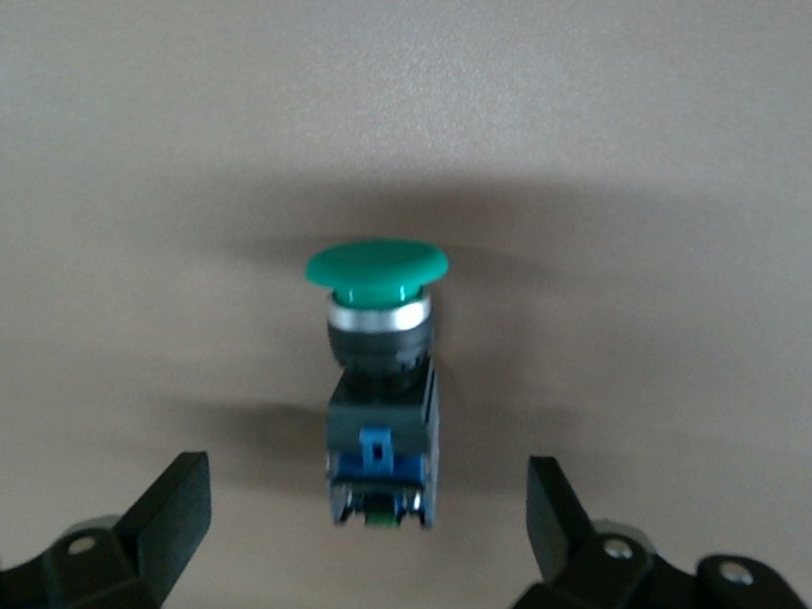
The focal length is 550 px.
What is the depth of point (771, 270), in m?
0.164
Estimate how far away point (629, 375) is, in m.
0.174
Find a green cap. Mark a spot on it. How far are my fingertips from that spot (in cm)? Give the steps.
Where the fingertips would meet: at (373, 470), depth ≈ 16.4 cm
Green cap: at (372, 274), depth ≈ 13.7 cm
Forward = object depth - fingertip depth = 13.7 - 16.4 = -2.7 cm
Right of the fingertips ≈ 0.2 cm
Down from the fingertips ≈ -5.9 cm
Distance = √(forward² + right² + down²) = √((-2.7)² + 0.2² + (-5.9)²) = 6.5 cm
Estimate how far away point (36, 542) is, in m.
0.210
